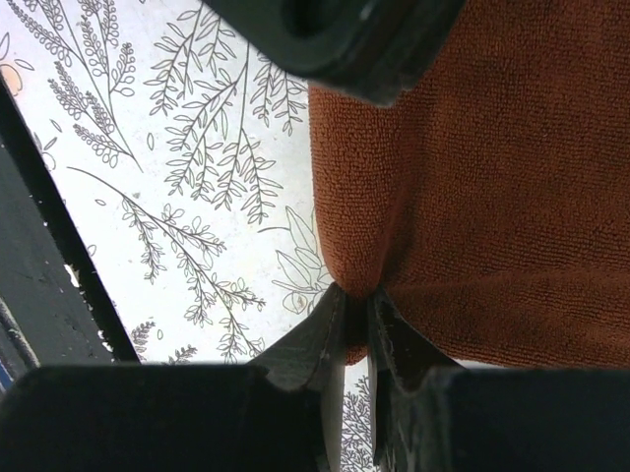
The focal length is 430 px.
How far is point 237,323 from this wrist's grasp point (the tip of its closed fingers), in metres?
0.05

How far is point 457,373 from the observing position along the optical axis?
33 mm

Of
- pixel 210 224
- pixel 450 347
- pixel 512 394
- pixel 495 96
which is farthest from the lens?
pixel 210 224

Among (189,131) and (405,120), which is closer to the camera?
(405,120)

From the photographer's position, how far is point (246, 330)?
174 mm

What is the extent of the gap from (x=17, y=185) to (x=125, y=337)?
0.07m

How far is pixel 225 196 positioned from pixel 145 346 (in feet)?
0.26

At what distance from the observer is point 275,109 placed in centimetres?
14.2

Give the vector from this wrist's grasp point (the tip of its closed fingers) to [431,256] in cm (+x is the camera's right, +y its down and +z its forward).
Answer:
(2.2, -1.3, -1.7)

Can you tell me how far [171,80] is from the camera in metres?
0.15

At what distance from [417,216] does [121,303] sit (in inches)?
5.04

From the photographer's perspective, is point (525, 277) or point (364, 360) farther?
point (364, 360)

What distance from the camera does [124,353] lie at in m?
0.19

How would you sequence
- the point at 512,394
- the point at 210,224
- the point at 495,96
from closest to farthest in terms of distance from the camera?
the point at 512,394 → the point at 495,96 → the point at 210,224

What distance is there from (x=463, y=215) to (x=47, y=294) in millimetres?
172

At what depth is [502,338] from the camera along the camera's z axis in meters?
0.13

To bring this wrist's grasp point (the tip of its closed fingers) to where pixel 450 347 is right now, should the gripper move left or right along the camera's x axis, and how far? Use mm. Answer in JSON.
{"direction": "right", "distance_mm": 30}

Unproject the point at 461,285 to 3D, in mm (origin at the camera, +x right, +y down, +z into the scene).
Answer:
(47, 16, 133)

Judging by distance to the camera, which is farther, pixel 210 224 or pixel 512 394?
pixel 210 224

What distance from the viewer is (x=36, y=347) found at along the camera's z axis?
0.666ft

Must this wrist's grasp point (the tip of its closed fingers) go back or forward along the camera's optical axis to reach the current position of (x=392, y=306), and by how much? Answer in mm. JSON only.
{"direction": "back", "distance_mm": 30}

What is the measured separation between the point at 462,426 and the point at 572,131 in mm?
110

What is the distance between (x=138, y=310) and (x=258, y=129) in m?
0.09

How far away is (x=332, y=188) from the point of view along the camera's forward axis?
4.98 inches

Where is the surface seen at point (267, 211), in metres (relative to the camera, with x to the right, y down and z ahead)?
(-0.016, -0.009, 0.154)

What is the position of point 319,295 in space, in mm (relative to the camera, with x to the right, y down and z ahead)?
(2, 22, 160)

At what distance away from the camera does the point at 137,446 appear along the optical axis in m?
0.03
